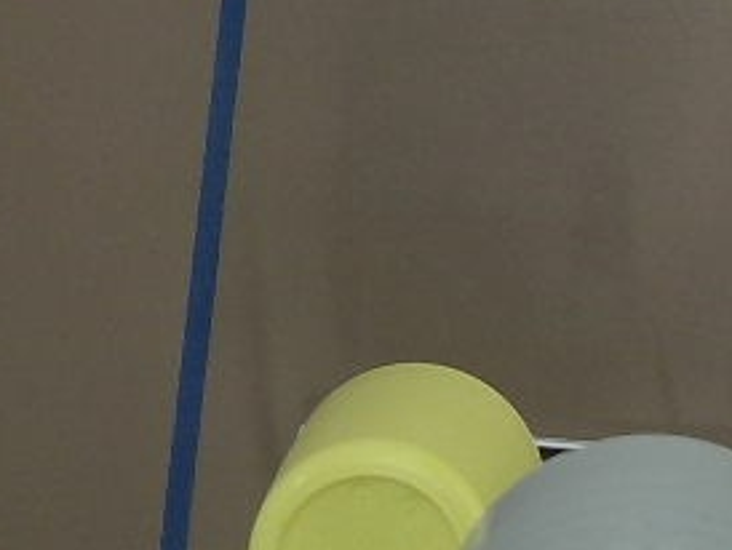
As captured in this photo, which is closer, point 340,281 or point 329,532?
point 329,532

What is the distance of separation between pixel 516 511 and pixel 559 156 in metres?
0.258

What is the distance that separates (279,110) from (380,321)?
0.286 ft

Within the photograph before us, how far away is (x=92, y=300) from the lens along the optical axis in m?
0.477

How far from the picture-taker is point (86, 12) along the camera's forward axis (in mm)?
482

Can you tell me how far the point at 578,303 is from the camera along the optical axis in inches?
17.18

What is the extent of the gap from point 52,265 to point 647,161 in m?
0.225

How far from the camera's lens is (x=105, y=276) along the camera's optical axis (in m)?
0.476

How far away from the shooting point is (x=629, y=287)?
43.2 centimetres

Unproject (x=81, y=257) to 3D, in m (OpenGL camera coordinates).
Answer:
(-0.105, 0.007, -0.478)

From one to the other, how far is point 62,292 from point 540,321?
17.9 cm

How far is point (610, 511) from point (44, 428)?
13.09 inches

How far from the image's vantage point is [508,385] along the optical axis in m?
0.441

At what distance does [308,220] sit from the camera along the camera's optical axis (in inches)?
18.09

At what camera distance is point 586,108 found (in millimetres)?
438

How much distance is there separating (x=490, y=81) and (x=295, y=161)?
78 millimetres

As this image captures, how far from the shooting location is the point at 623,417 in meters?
0.431

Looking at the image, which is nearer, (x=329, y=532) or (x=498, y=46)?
(x=329, y=532)

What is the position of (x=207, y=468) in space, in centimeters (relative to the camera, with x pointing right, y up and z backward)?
(-5.6, -7.0, -46.4)

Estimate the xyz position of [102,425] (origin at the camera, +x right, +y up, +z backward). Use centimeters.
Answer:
(-9.5, -5.5, -47.4)
